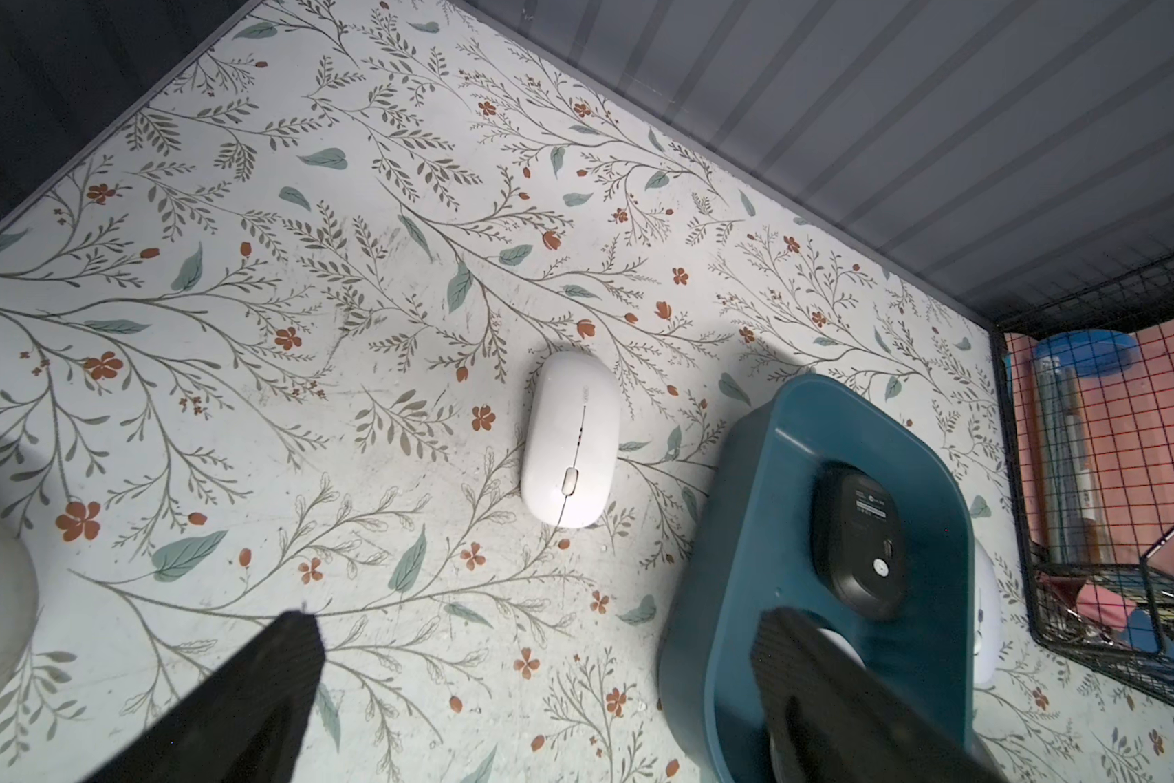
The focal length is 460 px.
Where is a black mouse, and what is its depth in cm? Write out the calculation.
Location: (861, 543)
Opposite edges: (810, 544), (903, 539)
Apparent size = sqrt((903 - 810)**2 + (544 - 539)**2) = 93 px
True size ~ 6.3 cm
Depth = focal length * true size / apparent size = 460 * 6.3 / 93 = 31.2 cm
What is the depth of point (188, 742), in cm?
6.2
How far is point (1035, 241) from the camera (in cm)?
45.2
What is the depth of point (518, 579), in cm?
27.6
